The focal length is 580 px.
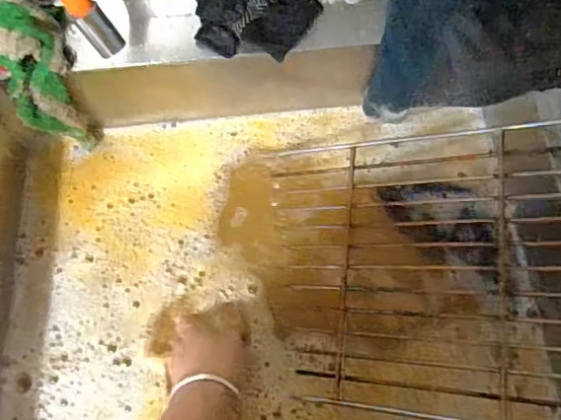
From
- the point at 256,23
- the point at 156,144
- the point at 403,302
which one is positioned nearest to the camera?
the point at 256,23

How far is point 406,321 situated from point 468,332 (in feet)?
0.194

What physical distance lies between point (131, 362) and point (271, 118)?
0.974 feet

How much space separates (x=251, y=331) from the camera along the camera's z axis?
574 millimetres

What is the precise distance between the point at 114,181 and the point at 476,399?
42.4cm

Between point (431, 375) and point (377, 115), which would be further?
point (377, 115)

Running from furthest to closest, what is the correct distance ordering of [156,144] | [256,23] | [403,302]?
[156,144], [403,302], [256,23]

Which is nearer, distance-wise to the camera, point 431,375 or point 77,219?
point 431,375

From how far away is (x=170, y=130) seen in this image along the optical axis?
0.650 metres

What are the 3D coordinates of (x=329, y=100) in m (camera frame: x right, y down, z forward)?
(0.059, -0.134, 0.696)

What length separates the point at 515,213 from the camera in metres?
0.504

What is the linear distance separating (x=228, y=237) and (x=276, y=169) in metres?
0.093

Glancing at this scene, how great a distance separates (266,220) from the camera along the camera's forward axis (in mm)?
615

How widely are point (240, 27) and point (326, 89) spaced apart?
0.195m

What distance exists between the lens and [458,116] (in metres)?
0.640

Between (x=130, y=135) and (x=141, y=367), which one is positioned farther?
(x=130, y=135)

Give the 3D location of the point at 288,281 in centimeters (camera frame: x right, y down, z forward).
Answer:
(0.8, 7.2, 59.3)

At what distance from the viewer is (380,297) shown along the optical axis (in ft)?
1.905

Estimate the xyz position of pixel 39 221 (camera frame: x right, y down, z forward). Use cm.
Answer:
(-25.7, 1.2, 61.4)

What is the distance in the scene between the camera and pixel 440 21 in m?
0.524

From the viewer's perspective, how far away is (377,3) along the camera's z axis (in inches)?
21.20

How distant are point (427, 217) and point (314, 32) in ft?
0.736

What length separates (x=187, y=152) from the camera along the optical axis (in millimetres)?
641
